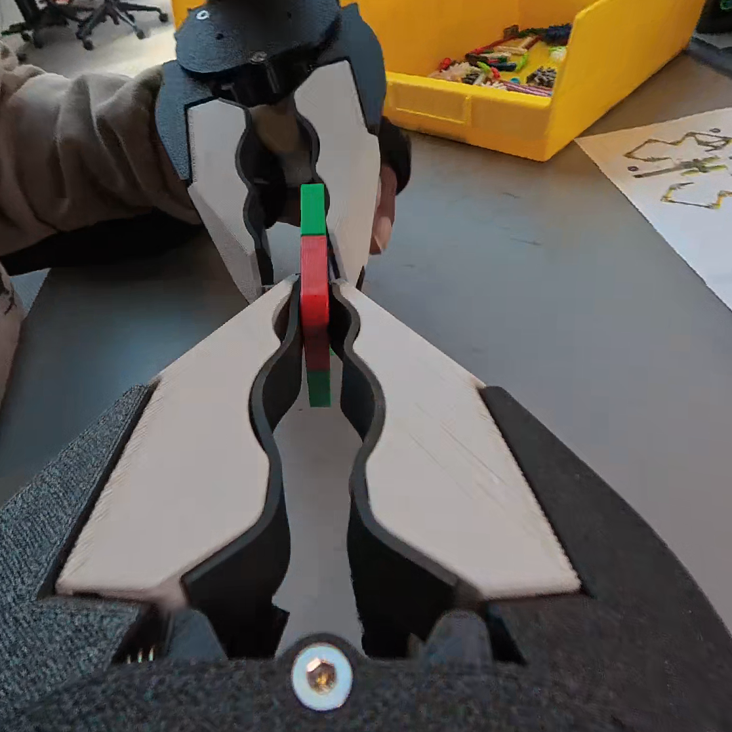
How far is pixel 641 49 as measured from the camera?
42.9 centimetres

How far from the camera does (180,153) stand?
199mm

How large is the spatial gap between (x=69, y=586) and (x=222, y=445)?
0.03 m

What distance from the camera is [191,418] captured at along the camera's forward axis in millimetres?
87

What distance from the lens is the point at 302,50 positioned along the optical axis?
20.5cm

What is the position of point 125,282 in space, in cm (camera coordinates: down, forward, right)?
(-6.1, 35.8, -17.1)

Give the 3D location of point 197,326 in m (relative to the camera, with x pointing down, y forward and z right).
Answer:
(-0.026, 0.318, -0.106)

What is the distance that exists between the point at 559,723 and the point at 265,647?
166 mm

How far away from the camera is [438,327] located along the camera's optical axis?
0.30m

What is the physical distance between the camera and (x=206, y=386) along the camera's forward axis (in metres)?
0.09

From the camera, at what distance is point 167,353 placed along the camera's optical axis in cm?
30.5

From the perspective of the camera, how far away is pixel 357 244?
0.597 ft

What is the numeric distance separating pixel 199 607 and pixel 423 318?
251mm

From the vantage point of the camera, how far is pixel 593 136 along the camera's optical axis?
16.79 inches

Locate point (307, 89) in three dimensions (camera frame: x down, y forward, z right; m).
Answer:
(-0.110, 0.201, -0.024)
